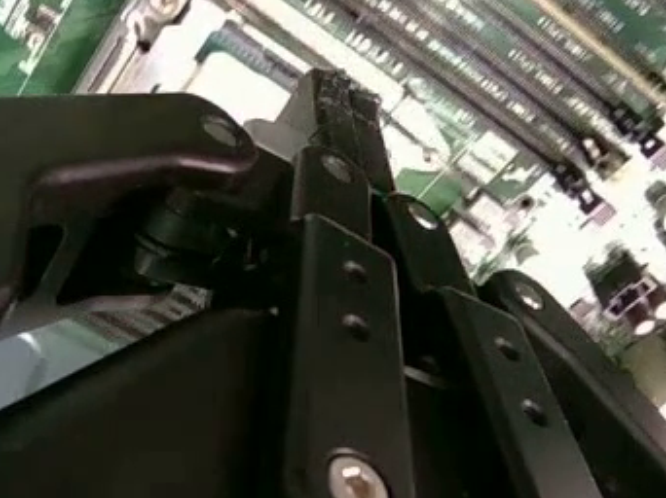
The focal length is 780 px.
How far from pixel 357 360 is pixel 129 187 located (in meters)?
0.041

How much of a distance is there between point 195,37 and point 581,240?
127 millimetres

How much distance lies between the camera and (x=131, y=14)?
0.189 metres

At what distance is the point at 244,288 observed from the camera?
0.369ft

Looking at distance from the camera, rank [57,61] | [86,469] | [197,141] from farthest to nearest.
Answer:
[57,61], [197,141], [86,469]

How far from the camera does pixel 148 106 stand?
0.113 m

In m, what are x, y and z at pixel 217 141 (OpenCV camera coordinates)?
(-0.018, -0.016, 0.116)

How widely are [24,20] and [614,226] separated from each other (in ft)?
0.575

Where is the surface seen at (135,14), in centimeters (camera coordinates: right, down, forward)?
(-4.9, -5.8, 18.9)

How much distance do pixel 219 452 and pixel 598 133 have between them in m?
0.171

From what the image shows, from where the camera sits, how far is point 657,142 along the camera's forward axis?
0.200 meters

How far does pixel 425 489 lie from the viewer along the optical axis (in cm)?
8.4

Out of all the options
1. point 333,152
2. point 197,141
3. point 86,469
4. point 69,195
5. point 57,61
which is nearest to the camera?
point 86,469

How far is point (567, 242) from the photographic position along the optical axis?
237mm

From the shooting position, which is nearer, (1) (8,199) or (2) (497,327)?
(1) (8,199)

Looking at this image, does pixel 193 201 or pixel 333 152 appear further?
pixel 333 152

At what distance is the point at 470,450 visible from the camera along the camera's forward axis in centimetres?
9.1

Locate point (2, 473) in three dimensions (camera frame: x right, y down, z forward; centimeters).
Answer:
(-2.6, 1.8, 5.9)

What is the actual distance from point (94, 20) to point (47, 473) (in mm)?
159

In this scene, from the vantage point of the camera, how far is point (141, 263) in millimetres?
114

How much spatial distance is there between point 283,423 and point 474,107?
0.155 m

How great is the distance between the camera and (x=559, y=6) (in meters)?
0.197

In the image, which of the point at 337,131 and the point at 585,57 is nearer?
the point at 337,131
